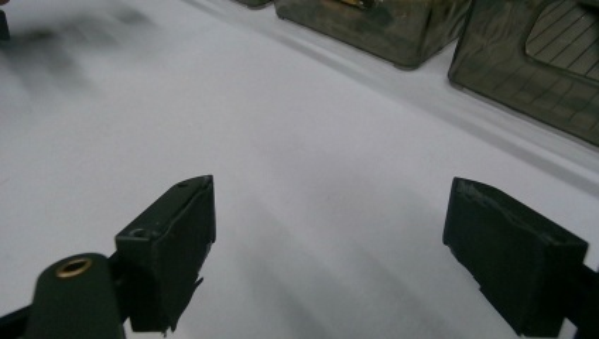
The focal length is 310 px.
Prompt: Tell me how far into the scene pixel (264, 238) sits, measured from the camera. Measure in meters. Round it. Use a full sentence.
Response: The distance from the camera to pixel (264, 238) is 0.14 meters.

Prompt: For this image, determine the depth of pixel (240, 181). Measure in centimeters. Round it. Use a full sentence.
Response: The distance from the camera to pixel (240, 181) is 16 centimeters.

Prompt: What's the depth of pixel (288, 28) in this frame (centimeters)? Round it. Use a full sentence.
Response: Pixel (288, 28) lies at roughly 27 centimeters from the camera.

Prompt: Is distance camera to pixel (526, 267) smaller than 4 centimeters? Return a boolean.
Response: false

